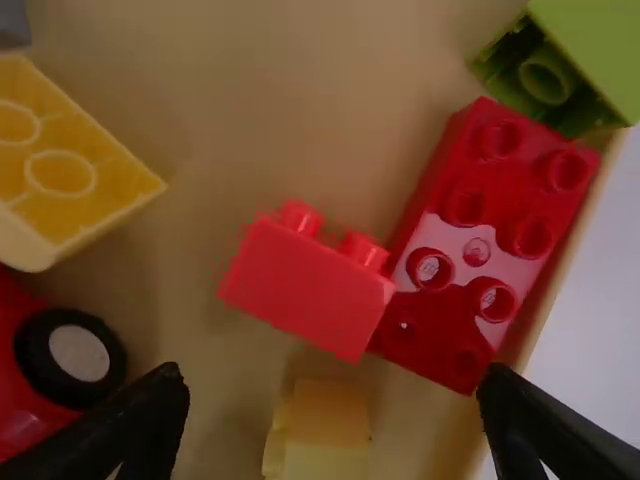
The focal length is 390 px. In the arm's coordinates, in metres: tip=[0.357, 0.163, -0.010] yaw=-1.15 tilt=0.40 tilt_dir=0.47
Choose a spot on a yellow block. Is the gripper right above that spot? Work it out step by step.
Yellow block: pixel (318, 435)
Going straight down, the gripper lands at: (331, 360)
Error right in the picture ≈ -0.003 m
Error up in the picture ≈ -0.009 m
Picture right, in the arm's axes = (cos(yaw), sin(yaw)) = (cos(-1.15), sin(-1.15)) = (0.408, -0.913)
Picture up, in the arm's axes = (-sin(yaw), cos(yaw)) = (0.913, 0.408)
Move = error right * picture right + error up * picture up = -0.003 * (0.408, -0.913) + (-0.009) * (0.913, 0.408) = (-0.009, -0.001) m
Target = tip + move = (0.357, 0.163) + (-0.009, -0.001) = (0.348, 0.162) m
Distance to move = sqrt((-0.009)^2 + (-0.001)^2) = 0.009 m
Lined up (within 0.02 m)? 0.009 < 0.02, so yes
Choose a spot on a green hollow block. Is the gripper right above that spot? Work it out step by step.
Green hollow block: pixel (561, 65)
Going straight down, the gripper lands at: (331, 360)
Error right in the picture ≈ 0.052 m
Error up in the picture ≈ 0.074 m
Picture right, in the arm's axes = (cos(yaw), sin(yaw)) = (cos(-1.15), sin(-1.15)) = (0.408, -0.913)
Picture up, in the arm's axes = (-sin(yaw), cos(yaw)) = (0.913, 0.408)
Move = error right * picture right + error up * picture up = 0.052 * (0.408, -0.913) + 0.074 * (0.913, 0.408) = (0.089, -0.017) m
Target = tip + move = (0.357, 0.163) + (0.089, -0.017) = (0.446, 0.146) m
Distance to move = sqrt(0.089^2 + (-0.017)^2) = 0.091 m
Lined up (within 0.02 m)? 0.091 >= 0.02, so no
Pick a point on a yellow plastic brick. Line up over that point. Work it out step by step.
Yellow plastic brick: pixel (72, 182)
Going straight down, the gripper lands at: (331, 360)
Error right in the picture ≈ -0.057 m
Error up in the picture ≈ 0.049 m
Picture right, in the arm's axes = (cos(yaw), sin(yaw)) = (cos(-1.15), sin(-1.15)) = (0.408, -0.913)
Picture up, in the arm's axes = (-sin(yaw), cos(yaw)) = (0.913, 0.408)
Move = error right * picture right + error up * picture up = -0.057 * (0.408, -0.913) + 0.049 * (0.913, 0.408) = (0.021, 0.072) m
Target = tip + move = (0.357, 0.163) + (0.021, 0.072) = (0.378, 0.235) m
Distance to move = sqrt(0.021^2 + 0.072^2) = 0.075 m
Lined up already (within 0.02 m)? 0.075 >= 0.02, so no
